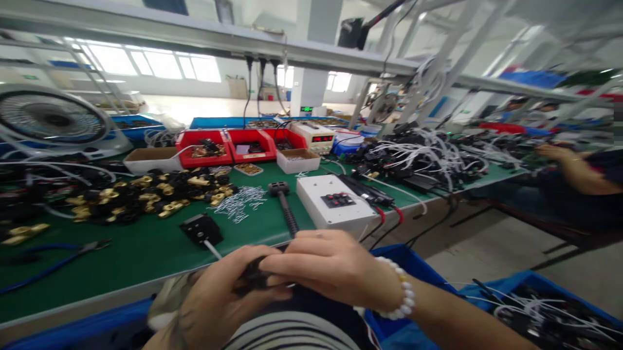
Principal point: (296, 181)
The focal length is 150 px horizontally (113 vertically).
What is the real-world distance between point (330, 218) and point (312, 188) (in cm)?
11.9

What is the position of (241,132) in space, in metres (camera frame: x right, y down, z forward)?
(-0.265, -0.308, 0.735)

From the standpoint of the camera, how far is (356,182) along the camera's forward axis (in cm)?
52.2

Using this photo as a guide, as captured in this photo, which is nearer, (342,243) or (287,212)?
(342,243)

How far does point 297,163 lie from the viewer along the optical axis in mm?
554

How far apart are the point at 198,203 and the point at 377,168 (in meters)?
0.634

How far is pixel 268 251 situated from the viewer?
155 mm

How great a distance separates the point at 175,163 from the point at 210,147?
16.2 centimetres

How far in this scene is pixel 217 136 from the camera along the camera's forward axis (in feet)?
2.303

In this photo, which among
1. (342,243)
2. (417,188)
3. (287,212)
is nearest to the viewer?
(342,243)

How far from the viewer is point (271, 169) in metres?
0.611

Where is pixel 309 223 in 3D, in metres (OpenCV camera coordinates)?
(0.034, 0.152, 0.414)

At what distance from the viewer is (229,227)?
352mm

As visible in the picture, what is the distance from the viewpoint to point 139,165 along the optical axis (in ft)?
1.533

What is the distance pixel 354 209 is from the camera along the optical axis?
0.342 meters

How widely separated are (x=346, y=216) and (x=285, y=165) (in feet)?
1.064

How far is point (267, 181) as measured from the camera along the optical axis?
1.745ft

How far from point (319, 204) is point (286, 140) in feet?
1.797

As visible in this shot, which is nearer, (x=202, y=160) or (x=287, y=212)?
(x=287, y=212)

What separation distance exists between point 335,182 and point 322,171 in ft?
0.598

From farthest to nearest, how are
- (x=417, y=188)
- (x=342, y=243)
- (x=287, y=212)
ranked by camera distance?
(x=417, y=188)
(x=287, y=212)
(x=342, y=243)

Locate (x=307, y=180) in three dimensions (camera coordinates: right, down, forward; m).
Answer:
(0.030, -0.002, 0.435)
